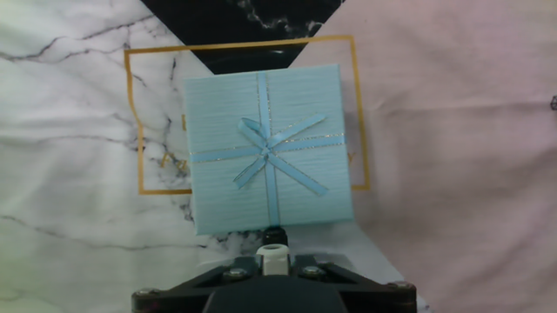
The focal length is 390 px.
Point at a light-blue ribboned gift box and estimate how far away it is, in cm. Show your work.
Location: (265, 114)
Edge pixels: (189, 157), (345, 142)
Span in pixels = sqrt((345 - 189)**2 + (157 - 142)**2) = 157 px
Physical span ~ 14.9 cm
Distance from the camera = focal length * physical span / span in pixels = 390 * 14.9 / 157 = 37.0 cm
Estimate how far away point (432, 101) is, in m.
0.446
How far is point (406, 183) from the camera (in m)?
0.444
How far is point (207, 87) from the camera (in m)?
0.376
